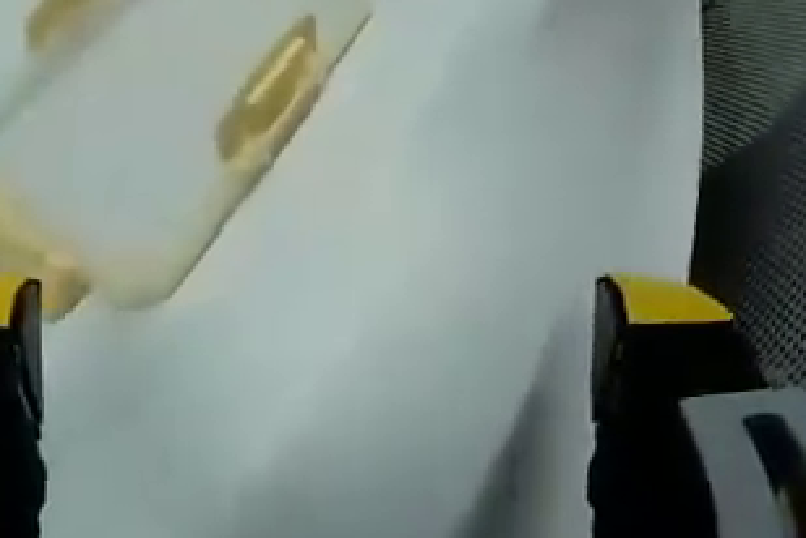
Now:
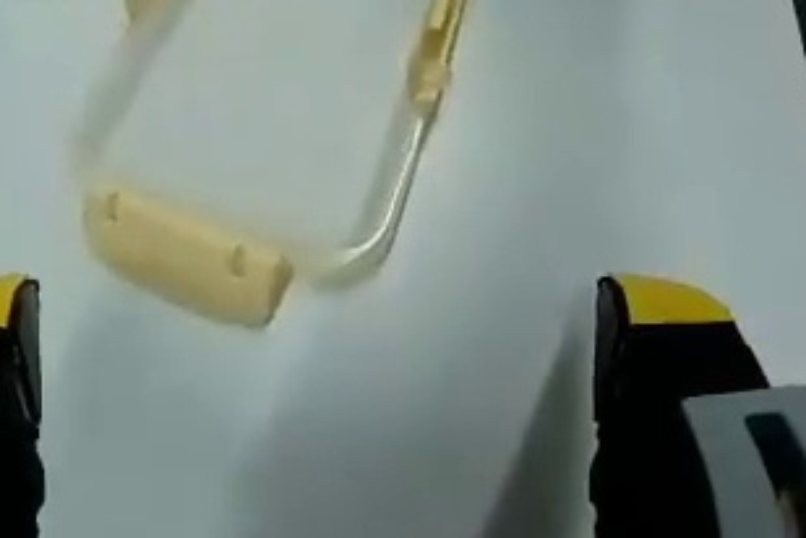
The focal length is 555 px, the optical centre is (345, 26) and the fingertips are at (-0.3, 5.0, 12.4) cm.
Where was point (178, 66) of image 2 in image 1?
[61, 96]
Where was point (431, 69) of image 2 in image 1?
[253, 142]
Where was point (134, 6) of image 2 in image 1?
[34, 37]
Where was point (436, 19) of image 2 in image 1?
[256, 98]
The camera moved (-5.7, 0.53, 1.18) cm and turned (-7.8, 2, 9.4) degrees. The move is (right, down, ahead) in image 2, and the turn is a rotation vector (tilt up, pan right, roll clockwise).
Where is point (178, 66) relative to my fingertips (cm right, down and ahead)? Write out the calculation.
In image 1: (61, 96)
Lens distortion: too large to triangulate
Estimated depth ~ 19.0 cm
Right of the camera ~ -5.9 cm
Down from the camera ~ 1.4 cm
Offset = (right, down, depth) - fingertips = (-5.9, 1.4, 19.0) - (-0.3, 5.0, 12.4) = (-5.6, -3.6, 6.6) cm
If I closed now, would that point be between the fingertips? no
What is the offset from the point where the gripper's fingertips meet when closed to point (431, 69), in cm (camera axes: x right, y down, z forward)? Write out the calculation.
In image 1: (253, 142)
Lens distortion: small
With the camera's turn undone = (253, 142) rotated by (7.8, -2, -9.4) degrees = (249, 80)
Parallax in x = 249 - 431 = -182 px
Pixels from centre = 249 - 345 = -96 px
Depth = (focal length * move right - pixels from centre * move ahead) / parallax = (555 * (-5.7) - (-96) * 1.18) / (-182) = (-3163.5 - (-113.28)) / (-182) = -3050.22 / (-182) = 16.8 cm
Right of the camera = (x - centre x) * depth / focal length = (431 - 345) * 16.8 / 555 = 2.6 cm
Down from the camera = (y - centre y) * depth / focal length = (69 - 26) * 16.8 / 555 = 1.3 cm
Offset = (right, down, depth) - fingertips = (2.6, 1.3, 16.8) - (-0.3, 5.0, 12.4) = (2.9, -3.7, 4.4) cm
If I closed now, would that point be between the fingertips? no
